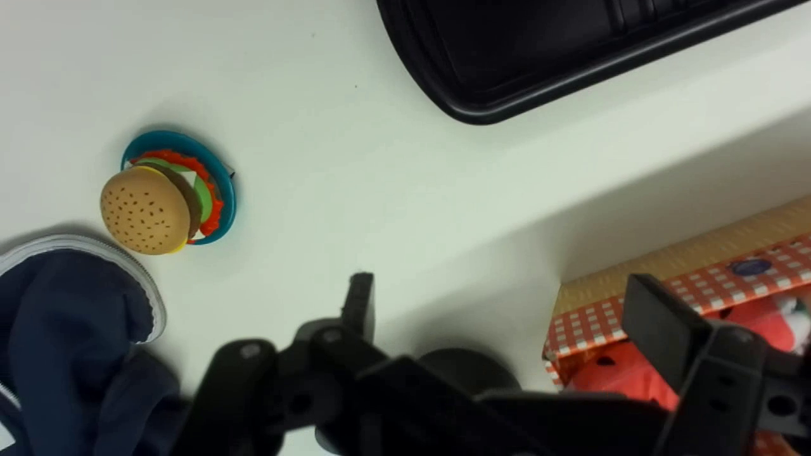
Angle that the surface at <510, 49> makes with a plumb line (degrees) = 90
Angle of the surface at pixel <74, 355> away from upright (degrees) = 47
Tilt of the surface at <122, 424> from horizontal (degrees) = 29
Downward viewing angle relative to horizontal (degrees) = 64
